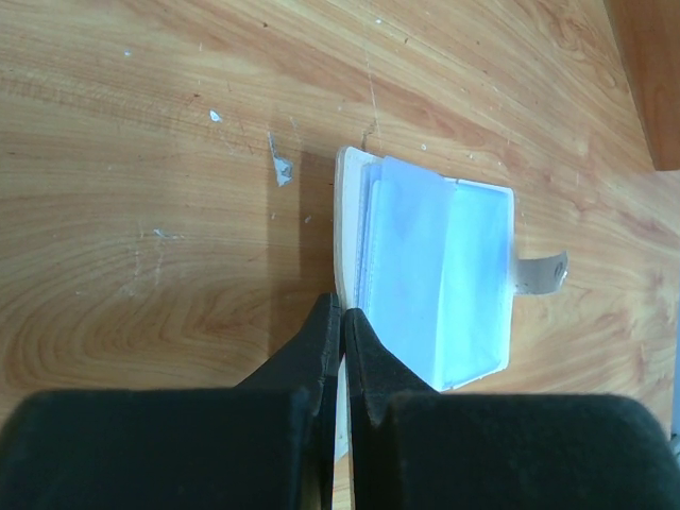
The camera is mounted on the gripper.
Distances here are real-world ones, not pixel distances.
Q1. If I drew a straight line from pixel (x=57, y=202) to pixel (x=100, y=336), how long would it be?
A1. 3.6 cm

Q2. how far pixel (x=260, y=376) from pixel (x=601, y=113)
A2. 38.3 cm

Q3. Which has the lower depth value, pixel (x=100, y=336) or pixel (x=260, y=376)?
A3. pixel (x=260, y=376)

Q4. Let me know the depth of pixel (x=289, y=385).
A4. 8.4 cm

